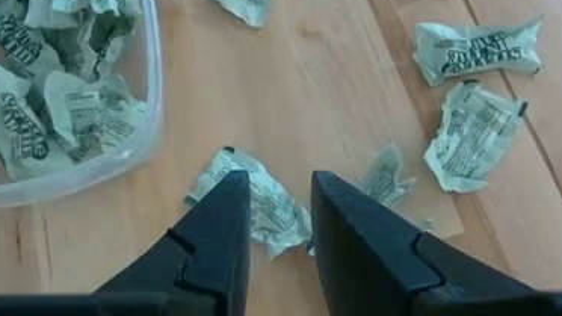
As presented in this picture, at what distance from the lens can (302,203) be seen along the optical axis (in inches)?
8.46

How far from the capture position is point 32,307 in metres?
0.03

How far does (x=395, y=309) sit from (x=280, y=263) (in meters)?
0.14

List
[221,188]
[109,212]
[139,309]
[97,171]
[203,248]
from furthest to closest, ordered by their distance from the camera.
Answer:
1. [109,212]
2. [97,171]
3. [221,188]
4. [203,248]
5. [139,309]

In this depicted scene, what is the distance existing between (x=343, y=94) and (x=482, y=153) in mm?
64

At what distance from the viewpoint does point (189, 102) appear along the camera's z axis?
22.6 centimetres

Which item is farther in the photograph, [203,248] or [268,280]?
[268,280]

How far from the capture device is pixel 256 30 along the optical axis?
236 mm

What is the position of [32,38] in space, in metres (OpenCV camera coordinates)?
(-0.104, -0.050, 0.196)

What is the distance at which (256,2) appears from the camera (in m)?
0.24

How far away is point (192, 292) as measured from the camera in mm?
60

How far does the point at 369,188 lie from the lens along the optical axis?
20.3cm

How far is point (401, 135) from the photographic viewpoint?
0.730 ft

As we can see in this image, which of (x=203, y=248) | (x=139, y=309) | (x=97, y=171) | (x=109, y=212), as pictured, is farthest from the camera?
(x=109, y=212)

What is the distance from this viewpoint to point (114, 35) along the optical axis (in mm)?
208

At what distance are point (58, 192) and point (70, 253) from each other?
4.5cm

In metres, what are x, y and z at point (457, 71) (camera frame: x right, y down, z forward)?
(0.078, -0.039, 0.223)

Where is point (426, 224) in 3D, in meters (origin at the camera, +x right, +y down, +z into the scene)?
(0.060, 0.027, 0.213)

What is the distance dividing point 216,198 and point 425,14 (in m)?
0.18

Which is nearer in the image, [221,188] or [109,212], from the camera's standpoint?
[221,188]

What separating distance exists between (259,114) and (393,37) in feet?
0.24

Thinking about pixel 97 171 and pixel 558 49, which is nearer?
pixel 97 171
